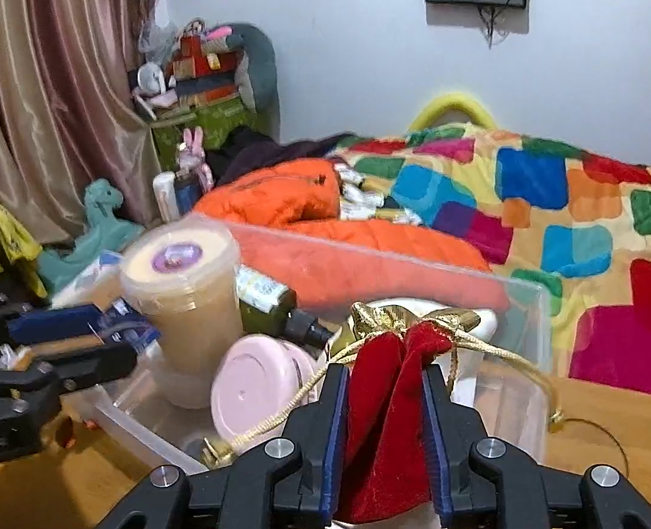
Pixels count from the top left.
**Question:** Where in the image can you see the red velvet pouch?
**Answer:** (390, 417)

